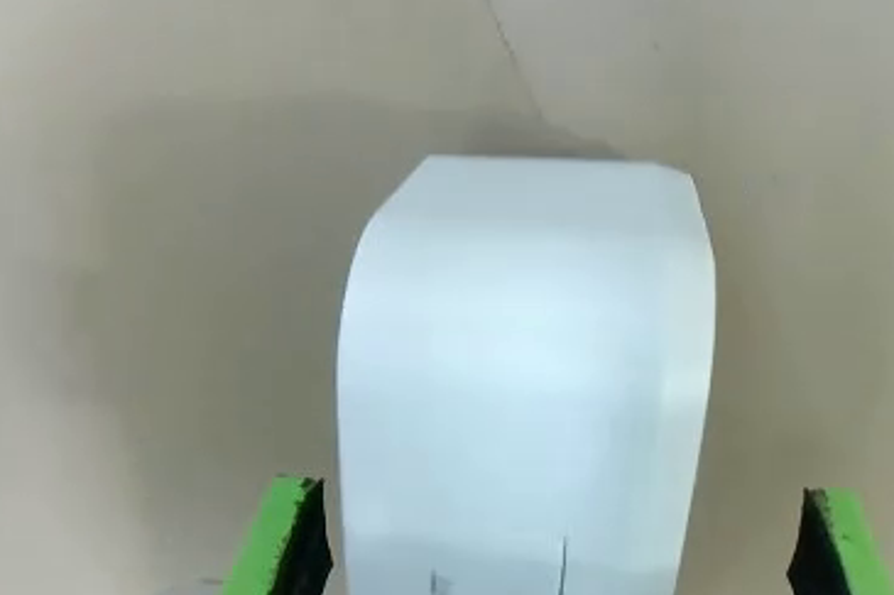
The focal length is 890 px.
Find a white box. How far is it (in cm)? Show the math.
Pixel: (530, 388)
Edge pixels: (339, 477), (694, 477)
Size in pixels = 694 - 339 = 355 px
Real size ≈ 4.8 cm
Depth = focal length * real size / size in pixels = 890 * 4.8 / 355 = 12.0 cm
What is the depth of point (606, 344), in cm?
10.9
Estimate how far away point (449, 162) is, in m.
0.15
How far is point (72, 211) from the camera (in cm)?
18.3
